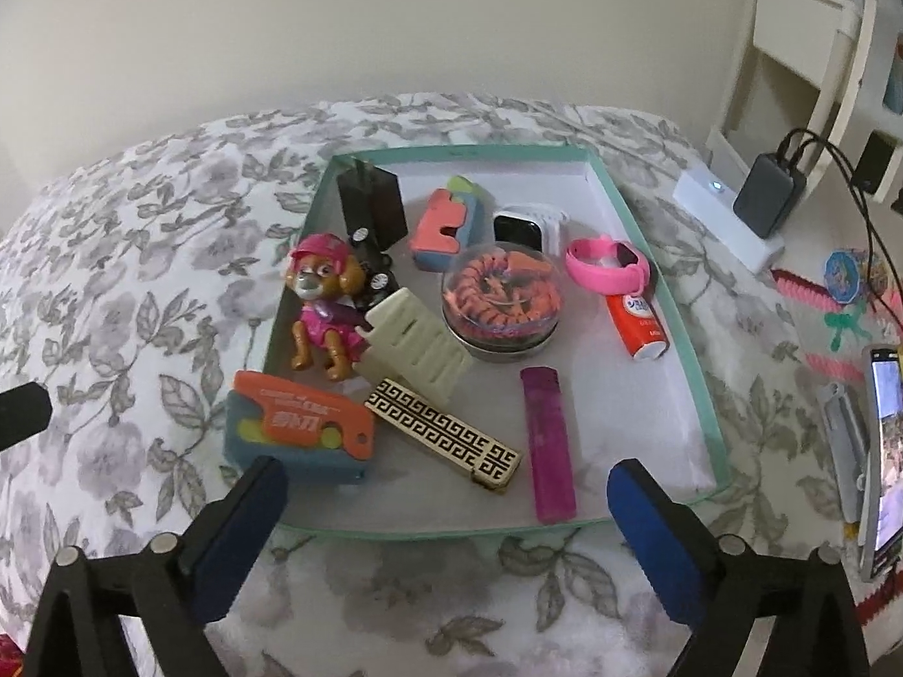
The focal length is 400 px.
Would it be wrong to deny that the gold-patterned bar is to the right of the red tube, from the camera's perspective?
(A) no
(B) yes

(A) no

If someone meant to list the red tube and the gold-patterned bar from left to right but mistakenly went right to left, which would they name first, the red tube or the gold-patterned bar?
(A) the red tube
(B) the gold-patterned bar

(A) the red tube

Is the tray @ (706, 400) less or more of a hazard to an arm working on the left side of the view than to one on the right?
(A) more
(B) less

(B) less

